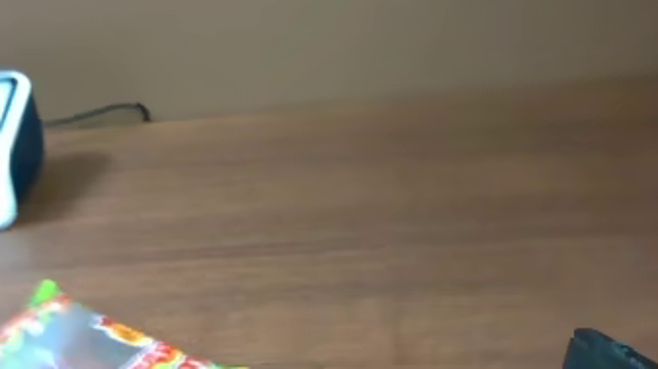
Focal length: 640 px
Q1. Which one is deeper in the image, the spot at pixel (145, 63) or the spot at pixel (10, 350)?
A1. The spot at pixel (145, 63).

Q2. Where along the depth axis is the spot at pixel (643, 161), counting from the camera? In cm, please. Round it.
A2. 51 cm.

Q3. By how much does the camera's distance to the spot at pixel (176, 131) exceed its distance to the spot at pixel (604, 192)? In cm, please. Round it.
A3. 13 cm.

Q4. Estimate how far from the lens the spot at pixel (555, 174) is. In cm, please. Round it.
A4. 50 cm.

